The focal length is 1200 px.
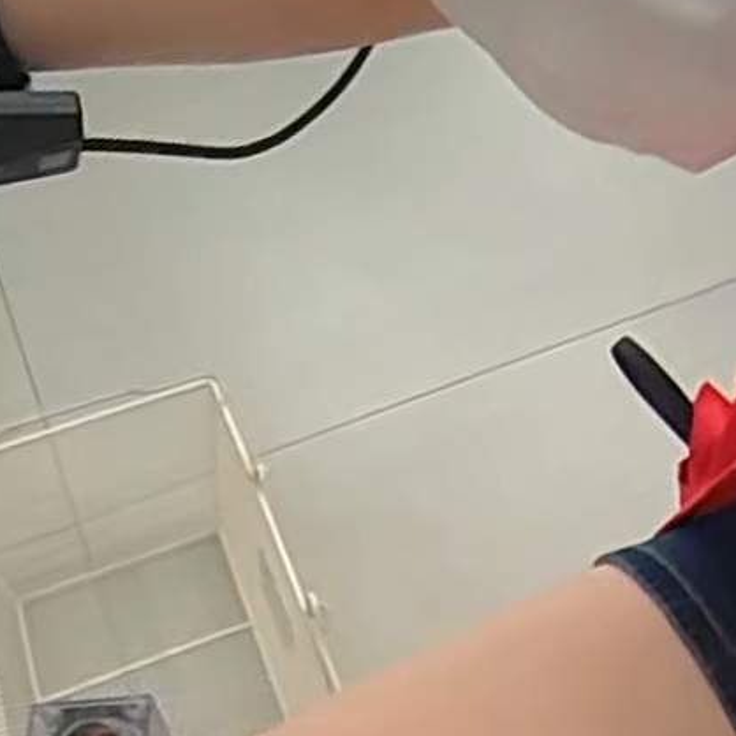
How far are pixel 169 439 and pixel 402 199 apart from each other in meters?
0.302

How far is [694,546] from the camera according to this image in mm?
444

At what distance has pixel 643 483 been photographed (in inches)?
42.23

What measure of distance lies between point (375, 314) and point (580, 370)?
20.2 cm

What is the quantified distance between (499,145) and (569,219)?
0.360 feet

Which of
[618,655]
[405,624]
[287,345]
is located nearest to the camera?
[618,655]

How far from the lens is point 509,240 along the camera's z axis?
3.765 ft

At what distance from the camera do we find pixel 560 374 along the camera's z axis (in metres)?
1.116

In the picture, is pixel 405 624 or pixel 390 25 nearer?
pixel 390 25

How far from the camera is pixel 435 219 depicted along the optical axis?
1120 millimetres

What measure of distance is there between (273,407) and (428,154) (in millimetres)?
289

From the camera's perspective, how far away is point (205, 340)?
3.719 feet

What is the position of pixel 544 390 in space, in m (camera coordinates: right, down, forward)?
(0.163, 0.021, 1.103)

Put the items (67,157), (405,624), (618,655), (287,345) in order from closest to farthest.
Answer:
(618,655) < (67,157) < (405,624) < (287,345)

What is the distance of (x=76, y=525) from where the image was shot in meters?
1.041

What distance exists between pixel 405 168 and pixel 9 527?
0.465m

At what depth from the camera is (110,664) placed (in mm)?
992

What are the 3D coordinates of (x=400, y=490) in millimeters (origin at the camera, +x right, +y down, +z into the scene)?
(29, 108, 1055)

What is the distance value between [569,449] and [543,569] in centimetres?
11.1

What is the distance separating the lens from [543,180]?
3.694 ft

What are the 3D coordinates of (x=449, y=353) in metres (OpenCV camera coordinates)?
(0.081, -0.014, 1.184)
